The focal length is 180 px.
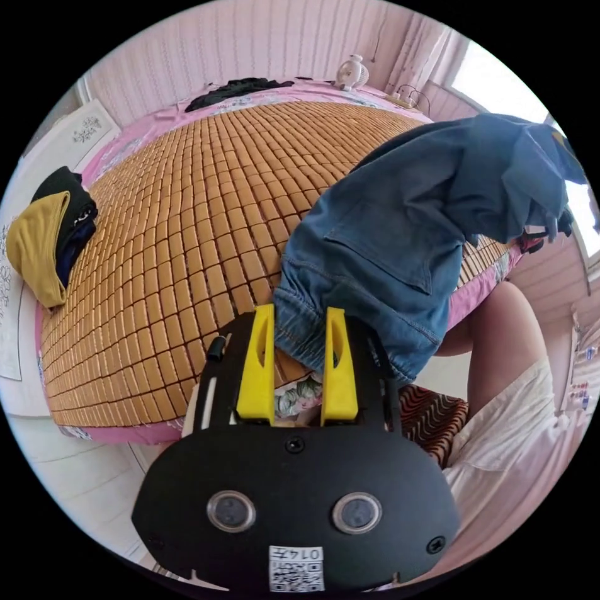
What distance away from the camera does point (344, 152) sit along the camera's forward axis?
1.343ft

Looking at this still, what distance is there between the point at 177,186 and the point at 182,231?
18.2 cm

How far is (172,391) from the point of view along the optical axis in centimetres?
21.4

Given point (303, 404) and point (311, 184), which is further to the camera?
point (311, 184)

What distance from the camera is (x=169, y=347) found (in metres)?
0.234

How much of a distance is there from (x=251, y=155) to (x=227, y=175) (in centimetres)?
10.1

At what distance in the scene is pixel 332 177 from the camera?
0.358 meters

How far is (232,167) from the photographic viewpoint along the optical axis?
353mm

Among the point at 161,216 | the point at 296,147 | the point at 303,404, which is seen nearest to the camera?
the point at 303,404

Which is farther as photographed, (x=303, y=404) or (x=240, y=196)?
(x=240, y=196)

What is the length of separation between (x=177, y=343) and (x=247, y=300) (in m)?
0.135

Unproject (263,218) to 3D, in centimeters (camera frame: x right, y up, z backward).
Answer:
(-6.8, 15.1, -30.6)

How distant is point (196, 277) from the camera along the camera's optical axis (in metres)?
0.265

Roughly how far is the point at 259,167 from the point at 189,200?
0.183 m

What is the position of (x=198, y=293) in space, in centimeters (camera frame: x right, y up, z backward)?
(-16.2, 1.2, -25.8)

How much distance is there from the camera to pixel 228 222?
0.297m

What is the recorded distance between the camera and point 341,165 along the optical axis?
15.04 inches

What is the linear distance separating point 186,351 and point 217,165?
0.445 metres

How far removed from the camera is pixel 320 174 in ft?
1.177

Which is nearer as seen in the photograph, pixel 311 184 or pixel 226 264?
pixel 226 264

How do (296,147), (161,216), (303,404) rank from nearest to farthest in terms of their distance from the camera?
(303,404) → (161,216) → (296,147)

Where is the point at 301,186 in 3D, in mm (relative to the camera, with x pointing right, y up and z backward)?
(2, 241, -335)

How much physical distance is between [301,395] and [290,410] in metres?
0.033
